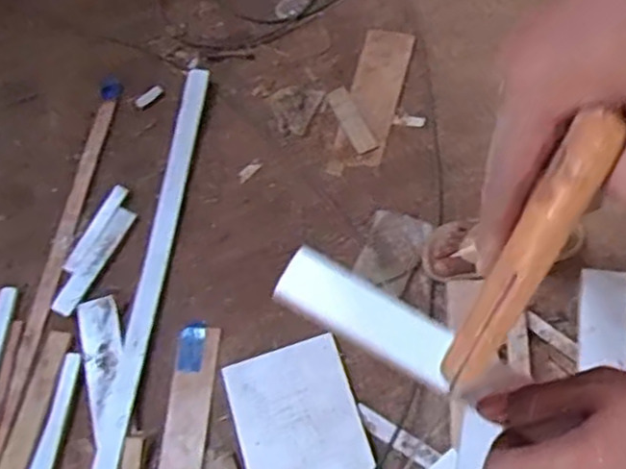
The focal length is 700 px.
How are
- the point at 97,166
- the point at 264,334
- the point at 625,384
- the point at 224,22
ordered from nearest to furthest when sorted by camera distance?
1. the point at 625,384
2. the point at 264,334
3. the point at 97,166
4. the point at 224,22

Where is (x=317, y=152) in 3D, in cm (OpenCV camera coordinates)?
(1.0, -16.4, 138.7)

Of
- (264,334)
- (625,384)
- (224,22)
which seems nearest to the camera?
(625,384)

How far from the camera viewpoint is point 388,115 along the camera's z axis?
4.625 feet

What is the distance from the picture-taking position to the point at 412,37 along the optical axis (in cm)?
148.5

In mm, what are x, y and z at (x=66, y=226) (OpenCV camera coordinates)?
(-464, -15, 1316)

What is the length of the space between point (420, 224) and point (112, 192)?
0.59 m

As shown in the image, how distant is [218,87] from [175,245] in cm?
35.0

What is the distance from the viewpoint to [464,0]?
1.52m

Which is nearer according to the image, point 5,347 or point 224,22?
point 5,347

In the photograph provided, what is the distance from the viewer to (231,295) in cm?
128.4

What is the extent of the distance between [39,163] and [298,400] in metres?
0.71

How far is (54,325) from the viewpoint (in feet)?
4.16

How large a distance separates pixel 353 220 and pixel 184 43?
54.8 centimetres

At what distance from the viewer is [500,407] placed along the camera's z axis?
374mm

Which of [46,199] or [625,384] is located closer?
[625,384]

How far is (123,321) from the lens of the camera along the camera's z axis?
1261 mm

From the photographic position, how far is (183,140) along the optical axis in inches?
55.06

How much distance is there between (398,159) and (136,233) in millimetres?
528

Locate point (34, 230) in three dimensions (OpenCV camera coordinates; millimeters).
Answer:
(-549, -9, 1375)

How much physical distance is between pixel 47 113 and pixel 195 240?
1.364 ft

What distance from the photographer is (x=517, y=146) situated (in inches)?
10.76

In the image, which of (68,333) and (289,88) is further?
(289,88)
